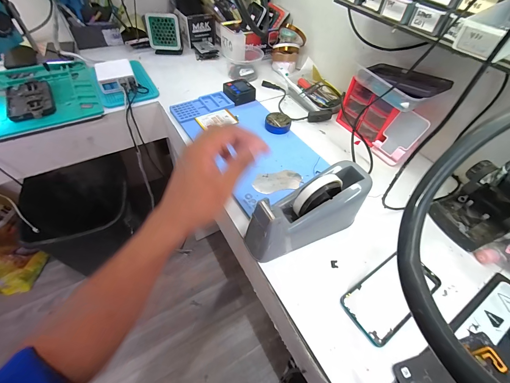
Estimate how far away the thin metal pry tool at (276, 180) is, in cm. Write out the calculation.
Opposite edges: (252, 186), (302, 178)
Real span across the line of sight ≈ 10.0 cm
Apparent span = √((302 - 252)² + (186 - 178)²) = 51 px
Focal length ≈ 240 px
Distance from the camera = focal length × real span / apparent span = 240 × 10.0 / 51 = 47.1 cm
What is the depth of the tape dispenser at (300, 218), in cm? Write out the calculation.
Opposite edges: (244, 243), (371, 180)
Real span across the line of sight ≈ 22.2 cm
Apparent span = √((371 - 244)² + (243 - 180)²) = 142 px
Distance from the camera = focal length × real span / apparent span = 240 × 22.2 / 142 = 37.5 cm
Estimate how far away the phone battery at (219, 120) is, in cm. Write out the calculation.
Opposite edges: (197, 123), (235, 116)
Real span across the line of sight ≈ 9.4 cm
Apparent span = √((235 - 197)² + (123 - 116)²) = 39 px
Distance from the camera = focal length × real span / apparent span = 240 × 9.4 / 39 = 57.8 cm
